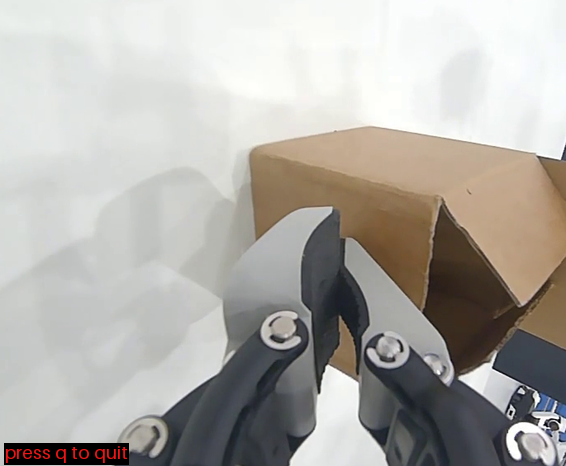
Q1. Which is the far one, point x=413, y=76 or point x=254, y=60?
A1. Probably point x=413, y=76.

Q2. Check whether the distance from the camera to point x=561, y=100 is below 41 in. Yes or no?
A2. Yes

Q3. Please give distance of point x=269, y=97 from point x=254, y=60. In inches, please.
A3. Around 0.6 in.

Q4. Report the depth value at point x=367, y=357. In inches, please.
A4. 3.3 in.

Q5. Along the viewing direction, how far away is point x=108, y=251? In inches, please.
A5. 5.1 in or so.

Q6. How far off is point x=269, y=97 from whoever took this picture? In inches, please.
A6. Somewhere near 6.1 in.

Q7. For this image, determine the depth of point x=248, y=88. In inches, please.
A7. Point x=248, y=88 sits about 5.8 in away.

